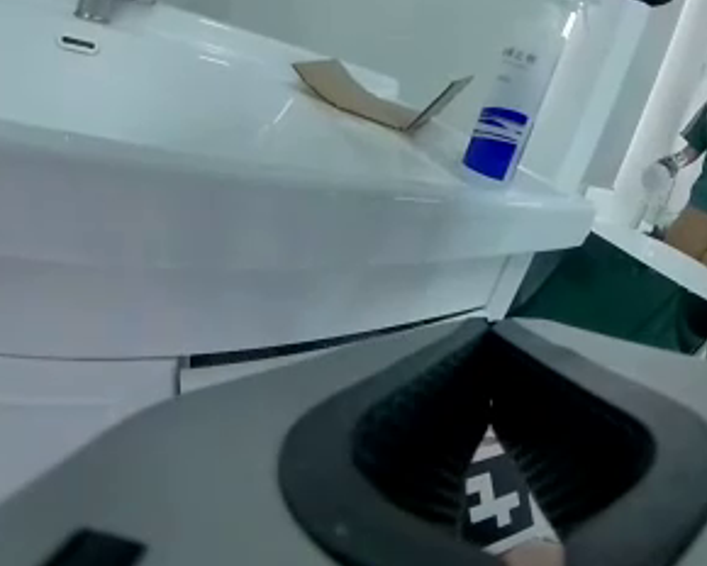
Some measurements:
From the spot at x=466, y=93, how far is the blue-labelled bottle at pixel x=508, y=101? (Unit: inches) Roughly 30.9 inches.
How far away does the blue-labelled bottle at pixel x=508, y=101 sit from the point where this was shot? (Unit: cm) Roughly 30.6 centimeters.
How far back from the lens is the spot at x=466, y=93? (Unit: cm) Roughly 96.7 centimeters.
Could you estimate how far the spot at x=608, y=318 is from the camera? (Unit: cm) Roughly 79.4 centimeters.
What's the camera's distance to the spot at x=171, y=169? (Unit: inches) Roughly 5.9 inches.
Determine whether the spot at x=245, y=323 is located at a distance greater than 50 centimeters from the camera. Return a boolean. False
